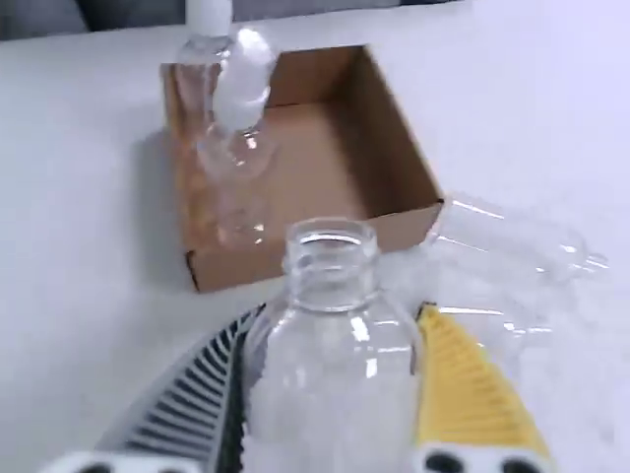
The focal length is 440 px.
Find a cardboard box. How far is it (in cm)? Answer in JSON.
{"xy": [350, 162], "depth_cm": 36.8}
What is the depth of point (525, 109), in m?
0.422
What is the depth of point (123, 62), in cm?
39.9
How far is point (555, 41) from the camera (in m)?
0.490
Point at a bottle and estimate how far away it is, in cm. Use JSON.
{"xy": [331, 350], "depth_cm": 12.7}
